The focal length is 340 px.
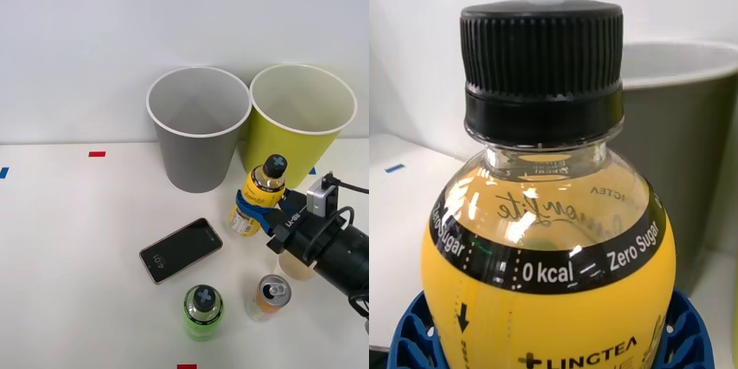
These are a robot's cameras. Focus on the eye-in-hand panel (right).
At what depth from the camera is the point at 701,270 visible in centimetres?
37.2

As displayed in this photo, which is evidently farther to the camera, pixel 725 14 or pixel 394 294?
pixel 394 294

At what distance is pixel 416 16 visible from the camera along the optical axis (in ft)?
1.908

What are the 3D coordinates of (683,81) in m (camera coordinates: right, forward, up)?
(0.070, 0.180, 0.056)

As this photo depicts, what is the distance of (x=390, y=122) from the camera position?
85.1 centimetres

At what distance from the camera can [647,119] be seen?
19.4cm

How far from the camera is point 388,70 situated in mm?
739

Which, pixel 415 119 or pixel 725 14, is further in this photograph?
pixel 415 119

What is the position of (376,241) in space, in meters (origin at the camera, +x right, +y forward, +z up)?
(-0.241, 0.464, -0.078)

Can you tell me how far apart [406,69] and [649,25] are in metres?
0.539

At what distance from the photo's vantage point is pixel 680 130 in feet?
0.668

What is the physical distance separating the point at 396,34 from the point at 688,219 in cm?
65.9

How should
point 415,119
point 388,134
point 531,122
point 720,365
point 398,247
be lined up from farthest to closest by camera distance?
point 388,134 > point 415,119 > point 398,247 > point 720,365 > point 531,122

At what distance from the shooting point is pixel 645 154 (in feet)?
0.686

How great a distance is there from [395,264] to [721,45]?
426 mm

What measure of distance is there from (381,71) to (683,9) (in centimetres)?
69.9

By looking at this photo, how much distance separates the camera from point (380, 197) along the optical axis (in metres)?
0.578

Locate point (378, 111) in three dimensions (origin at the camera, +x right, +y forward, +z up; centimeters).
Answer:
(-45.8, 87.1, 19.2)

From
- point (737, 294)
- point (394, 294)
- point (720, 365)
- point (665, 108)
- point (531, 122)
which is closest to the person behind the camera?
point (531, 122)

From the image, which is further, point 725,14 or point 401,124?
point 401,124

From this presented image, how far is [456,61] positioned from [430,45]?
0.077 meters

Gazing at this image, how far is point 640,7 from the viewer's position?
335 millimetres

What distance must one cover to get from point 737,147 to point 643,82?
16.7 cm
